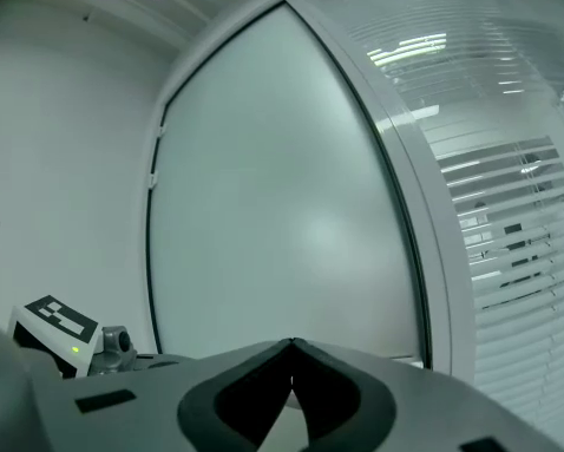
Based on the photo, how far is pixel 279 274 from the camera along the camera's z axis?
0.310 metres

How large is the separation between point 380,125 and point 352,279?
231 millimetres

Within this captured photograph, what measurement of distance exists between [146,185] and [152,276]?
43.7 centimetres

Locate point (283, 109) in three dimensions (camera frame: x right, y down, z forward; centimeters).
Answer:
(0.1, -26.2, 37.1)

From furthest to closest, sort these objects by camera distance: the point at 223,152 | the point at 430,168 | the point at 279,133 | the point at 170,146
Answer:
1. the point at 170,146
2. the point at 223,152
3. the point at 279,133
4. the point at 430,168

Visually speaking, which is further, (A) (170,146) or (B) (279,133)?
(A) (170,146)

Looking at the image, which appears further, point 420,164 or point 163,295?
point 163,295

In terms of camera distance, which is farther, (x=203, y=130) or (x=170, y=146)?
(x=170, y=146)

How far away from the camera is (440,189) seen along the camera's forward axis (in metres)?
0.174

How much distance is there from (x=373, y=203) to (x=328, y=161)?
0.107m

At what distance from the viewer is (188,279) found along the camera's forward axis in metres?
0.475

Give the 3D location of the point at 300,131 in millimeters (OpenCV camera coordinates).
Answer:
(34, -186, 335)

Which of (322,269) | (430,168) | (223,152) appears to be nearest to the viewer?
(430,168)

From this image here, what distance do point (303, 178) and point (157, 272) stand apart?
657 mm

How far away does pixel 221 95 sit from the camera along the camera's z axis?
0.548 meters

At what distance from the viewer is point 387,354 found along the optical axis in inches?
7.46

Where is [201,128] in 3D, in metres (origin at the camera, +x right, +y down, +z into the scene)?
(-0.282, -0.346, 0.574)

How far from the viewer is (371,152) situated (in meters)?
0.254

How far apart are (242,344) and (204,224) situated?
12.22 inches

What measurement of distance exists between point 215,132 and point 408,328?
2.144ft

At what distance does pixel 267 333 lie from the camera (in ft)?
0.994

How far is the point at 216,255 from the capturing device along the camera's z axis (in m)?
0.414

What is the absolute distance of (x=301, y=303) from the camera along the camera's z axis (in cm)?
27.8
